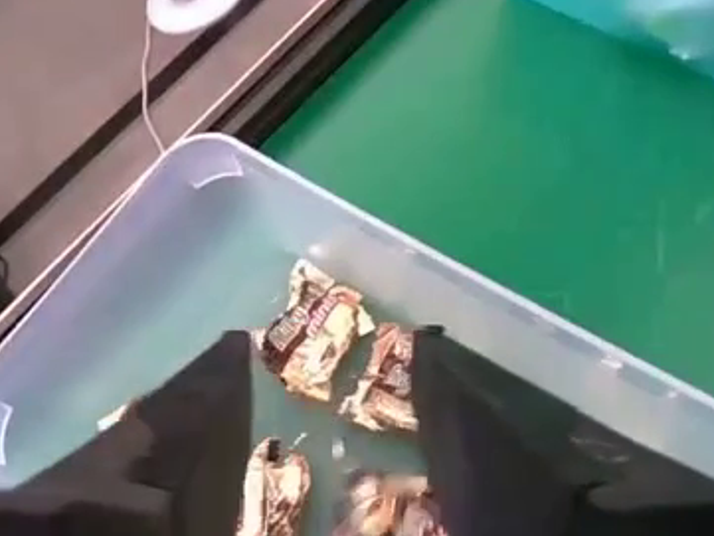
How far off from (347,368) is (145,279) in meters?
0.076

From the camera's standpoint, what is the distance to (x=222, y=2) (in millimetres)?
1597

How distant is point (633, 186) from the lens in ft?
0.760

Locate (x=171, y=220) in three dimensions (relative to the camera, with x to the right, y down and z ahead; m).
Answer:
(-0.063, -0.016, 0.210)

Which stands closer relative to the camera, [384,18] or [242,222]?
[242,222]

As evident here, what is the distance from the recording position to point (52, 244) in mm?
1370

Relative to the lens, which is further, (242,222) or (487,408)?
(242,222)

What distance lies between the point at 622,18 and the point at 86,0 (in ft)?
6.157

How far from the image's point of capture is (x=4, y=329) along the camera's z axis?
0.847 feet

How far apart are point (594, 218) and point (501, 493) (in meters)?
0.172

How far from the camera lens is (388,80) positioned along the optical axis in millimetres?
279

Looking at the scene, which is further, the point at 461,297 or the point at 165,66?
the point at 165,66

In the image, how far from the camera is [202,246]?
0.229 m

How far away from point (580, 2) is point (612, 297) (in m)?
0.117

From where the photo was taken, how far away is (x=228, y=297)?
24.7 centimetres

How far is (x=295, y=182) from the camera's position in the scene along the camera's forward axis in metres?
0.186

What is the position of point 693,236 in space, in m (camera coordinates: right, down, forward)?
(0.106, -0.010, 0.219)

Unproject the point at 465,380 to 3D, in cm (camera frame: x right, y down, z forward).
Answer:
(1.4, 1.5, 8.8)

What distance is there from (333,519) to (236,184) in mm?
113

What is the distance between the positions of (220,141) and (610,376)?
126 millimetres

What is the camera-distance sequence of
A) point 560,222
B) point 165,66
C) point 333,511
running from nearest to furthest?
1. point 333,511
2. point 560,222
3. point 165,66

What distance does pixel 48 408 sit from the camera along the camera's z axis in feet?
0.677

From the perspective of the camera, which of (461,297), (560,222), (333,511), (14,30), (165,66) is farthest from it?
(14,30)
